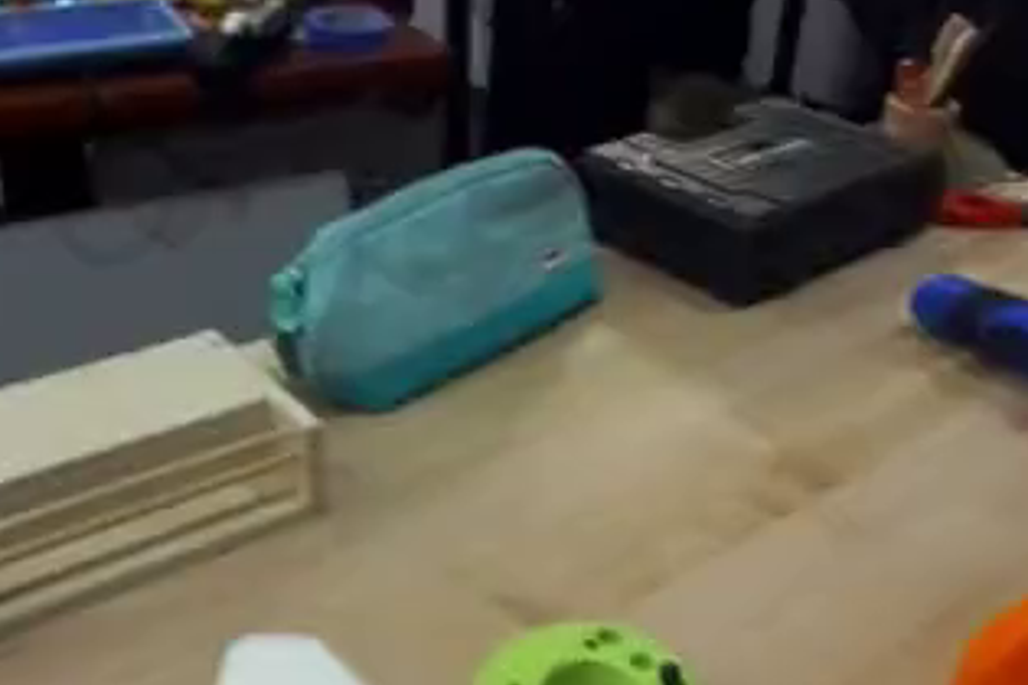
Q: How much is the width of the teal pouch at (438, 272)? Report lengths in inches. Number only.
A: 4
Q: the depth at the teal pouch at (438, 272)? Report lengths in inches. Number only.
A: 26
